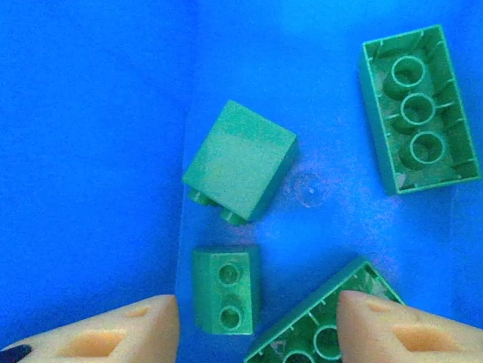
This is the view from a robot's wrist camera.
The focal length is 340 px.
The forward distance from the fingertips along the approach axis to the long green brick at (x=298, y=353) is 2.6 centimeters.
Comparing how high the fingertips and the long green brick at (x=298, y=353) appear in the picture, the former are higher.
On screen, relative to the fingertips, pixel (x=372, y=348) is lower.
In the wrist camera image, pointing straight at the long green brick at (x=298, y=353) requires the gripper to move down.
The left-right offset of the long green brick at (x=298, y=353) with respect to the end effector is 1.7 centimeters to the right.
